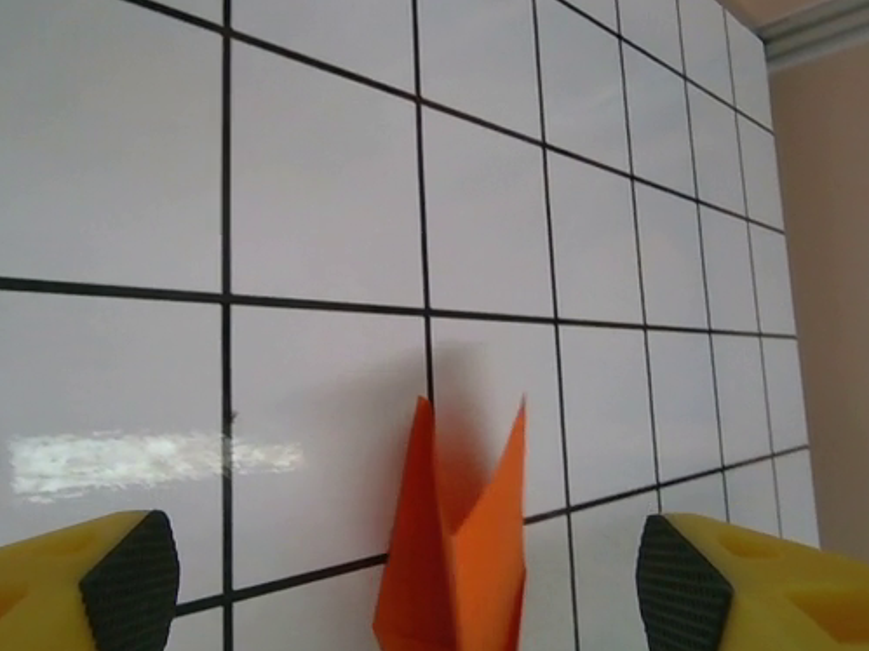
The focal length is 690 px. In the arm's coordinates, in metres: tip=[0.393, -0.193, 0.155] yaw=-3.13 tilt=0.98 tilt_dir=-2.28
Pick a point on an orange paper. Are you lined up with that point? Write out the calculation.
Orange paper: at (453, 583)
Going straight down, the gripper lands at: (53, 490)
Offset right in the picture ≈ 0.132 m
Offset up in the picture ≈ -0.038 m
Picture right, in the arm's axes = (cos(yaw), sin(yaw)) = (cos(-3.13), sin(-3.13)) = (-1.000, -0.012)
Picture up, in the arm's axes = (-sin(yaw), cos(yaw)) = (0.012, -1.000)
Move = offset right × picture right + offset up × picture up = 0.132 × (-1.000, -0.012) + (-0.038) × (0.012, -1.000) = (-0.132, 0.036) m
Target = tip + move = (0.393, -0.193) + (-0.132, 0.036) = (0.261, -0.157) m
Length of the move = √((-0.132)² + 0.036²) = 0.137 m
Lined up (within 0.02 m)? 0.137 ≥ 0.02, so no
